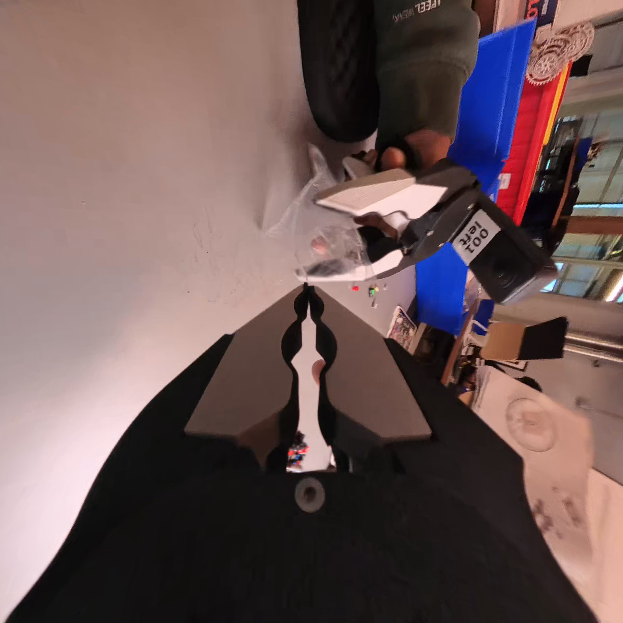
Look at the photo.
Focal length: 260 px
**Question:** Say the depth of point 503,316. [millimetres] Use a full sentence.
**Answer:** In this image, the depth of point 503,316 is roughly 4860 mm.

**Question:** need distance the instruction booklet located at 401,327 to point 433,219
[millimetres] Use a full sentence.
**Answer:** The straight-line distance between the instruction booklet located at 401,327 and point 433,219 is 407 mm.

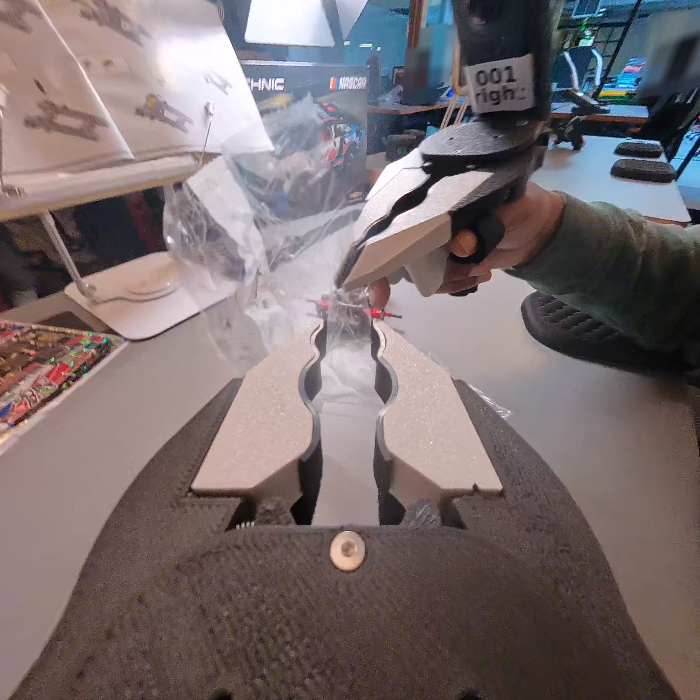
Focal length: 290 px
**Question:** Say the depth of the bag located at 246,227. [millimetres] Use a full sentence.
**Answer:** In this image, the depth of the bag located at 246,227 is roughly 152 mm.

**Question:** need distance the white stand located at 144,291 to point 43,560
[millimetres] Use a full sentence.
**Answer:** The straight-line distance between the white stand located at 144,291 and point 43,560 is 333 mm.

